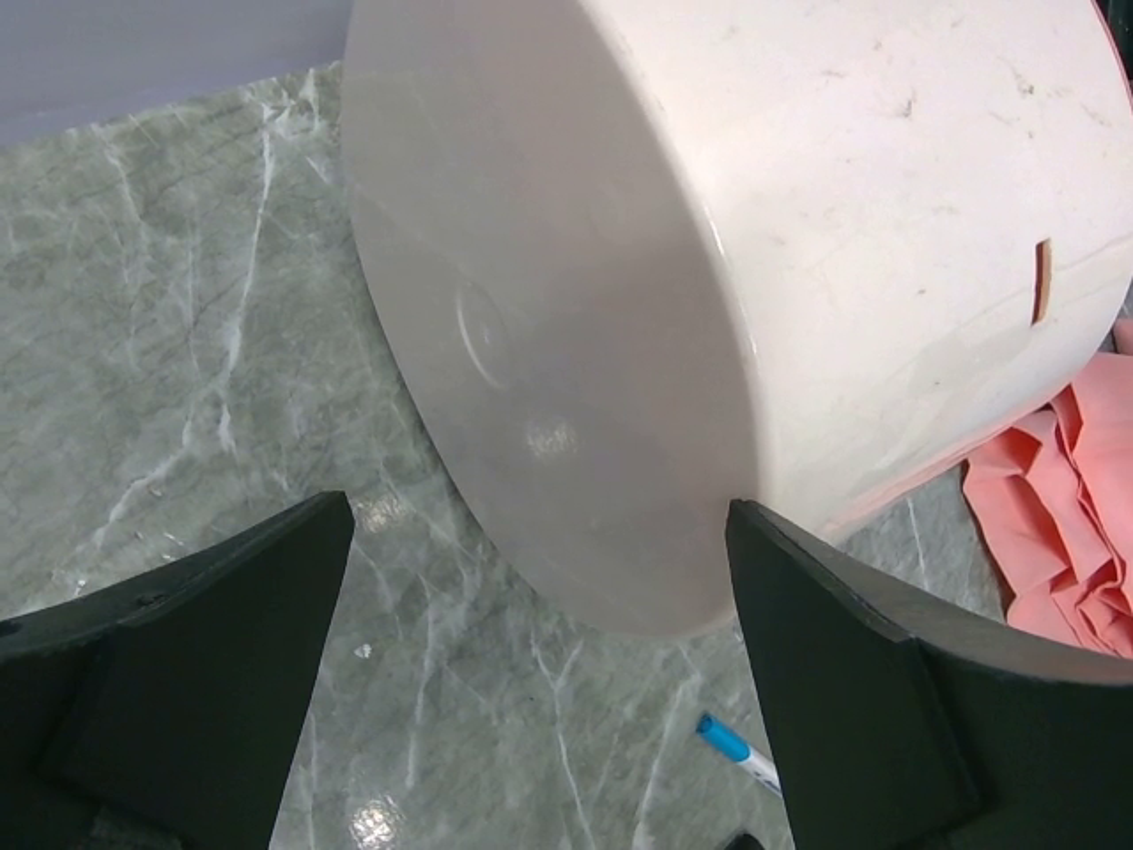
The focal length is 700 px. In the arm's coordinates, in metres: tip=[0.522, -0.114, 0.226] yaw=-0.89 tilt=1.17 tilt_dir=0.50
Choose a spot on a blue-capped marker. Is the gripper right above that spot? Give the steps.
Blue-capped marker: at (730, 744)
Going straight down, the gripper lands at: (380, 563)
Gap right in the image ≈ 0.198 m
Gap up in the image ≈ -0.092 m
Image right, in the arm's axes = (cos(yaw), sin(yaw)) = (cos(-0.89), sin(-0.89)) = (0.629, -0.777)
Image up, in the arm's axes = (-sin(yaw), cos(yaw)) = (0.777, 0.629)
Move = gap right × image right + gap up × image up = 0.198 × (0.629, -0.777) + (-0.092) × (0.777, 0.629) = (0.053, -0.212) m
Goal = tip + move = (0.522, -0.114) + (0.053, -0.212) = (0.575, -0.326) m
Distance to move = √(0.053² + (-0.212)²) = 0.219 m
Lined up (within 0.02 m)? 0.219 ≥ 0.02, so no
